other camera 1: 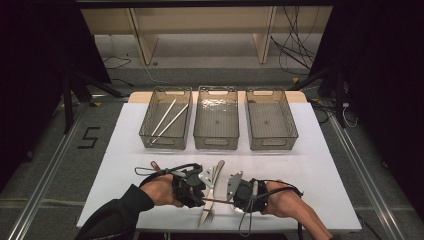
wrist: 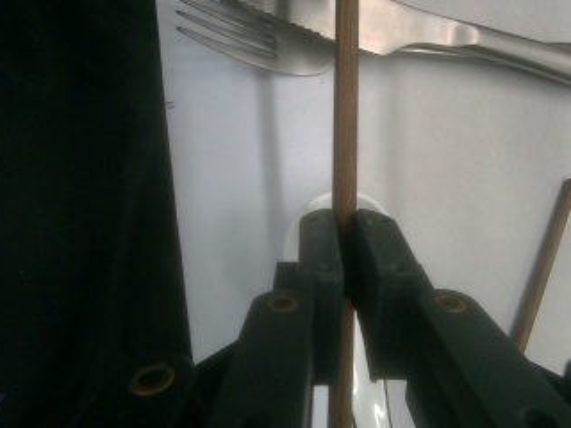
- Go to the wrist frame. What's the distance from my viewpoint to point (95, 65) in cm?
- 17.4 centimetres
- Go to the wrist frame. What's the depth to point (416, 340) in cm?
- 6.8 centimetres
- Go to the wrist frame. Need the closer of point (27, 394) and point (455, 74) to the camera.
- point (455, 74)
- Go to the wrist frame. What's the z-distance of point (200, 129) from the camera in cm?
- 15.3 centimetres
